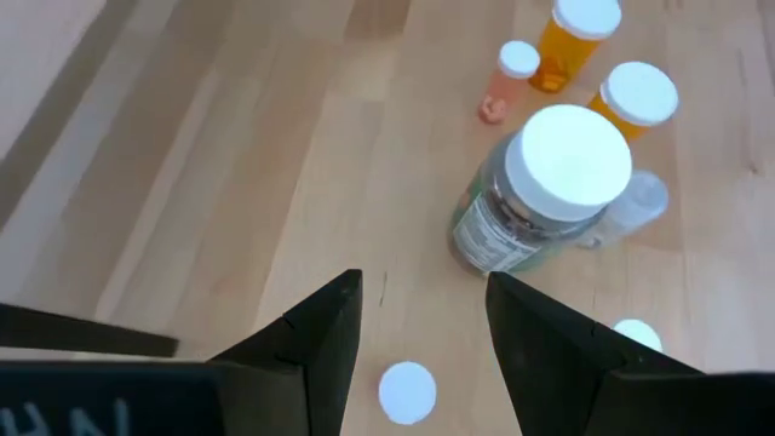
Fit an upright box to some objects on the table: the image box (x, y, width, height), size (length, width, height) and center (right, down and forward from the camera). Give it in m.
orange pill bottle: [478, 41, 62, 83], [0.024, 0.024, 0.061], [0.081, -0.091, 0.277] m

